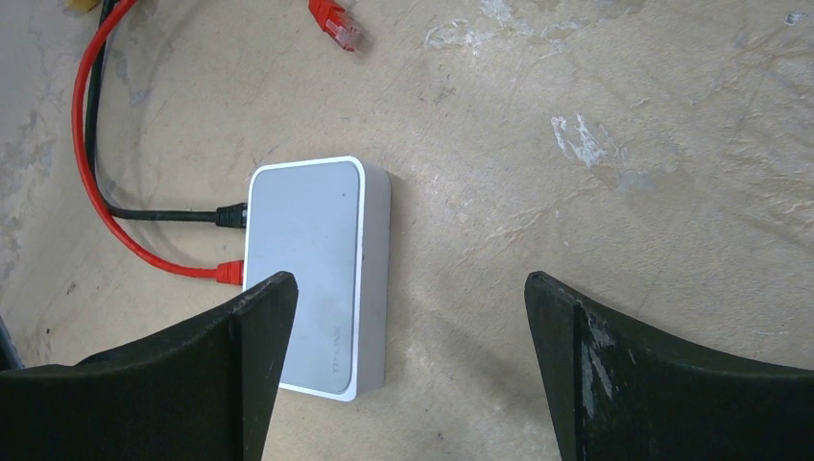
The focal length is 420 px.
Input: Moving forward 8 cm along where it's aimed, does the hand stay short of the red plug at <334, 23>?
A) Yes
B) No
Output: A) Yes
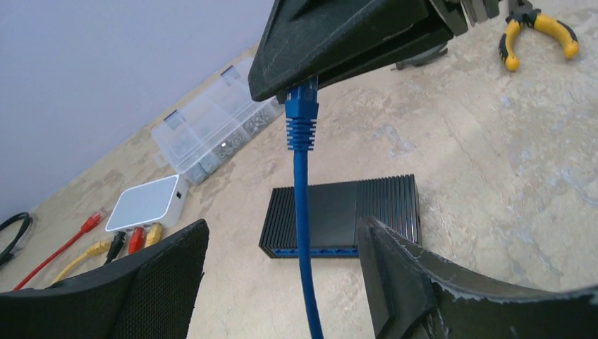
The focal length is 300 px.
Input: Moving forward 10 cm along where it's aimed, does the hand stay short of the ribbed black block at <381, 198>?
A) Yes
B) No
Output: B) No
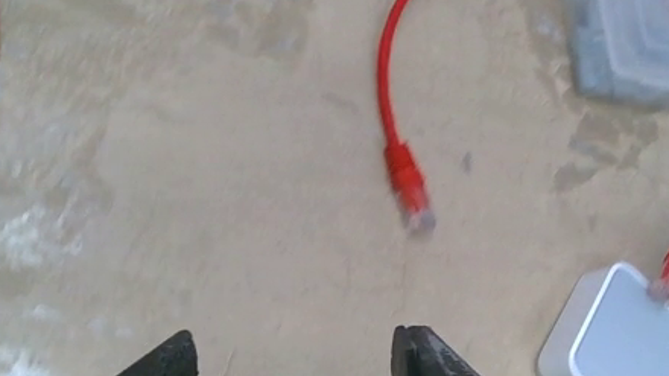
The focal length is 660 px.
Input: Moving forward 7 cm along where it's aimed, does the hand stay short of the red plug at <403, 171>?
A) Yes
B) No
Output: A) Yes
